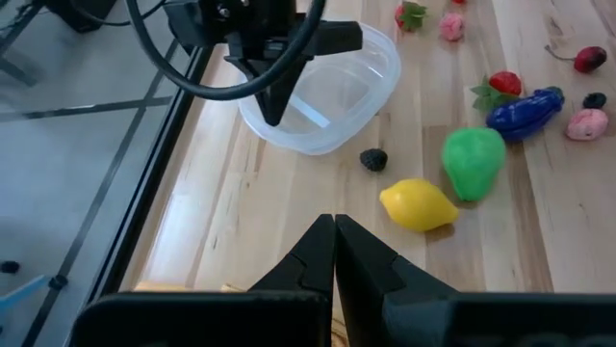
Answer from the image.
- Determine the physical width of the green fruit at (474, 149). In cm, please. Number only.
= 4.8
